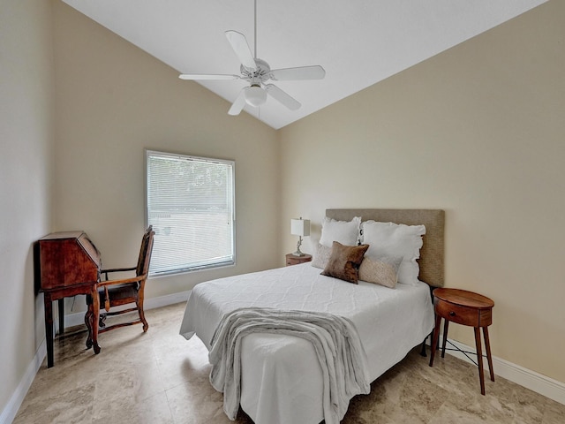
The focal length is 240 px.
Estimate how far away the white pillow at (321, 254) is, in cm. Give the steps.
Edges: (323, 245), (316, 268)
Real size ≈ 28.0 cm
Size in the image = √((323 − 316)² + (268 − 245)²) = 24 px
Depth = focal length × real size / size in the image = 240 × 28.0 / 24 = 280.0 cm
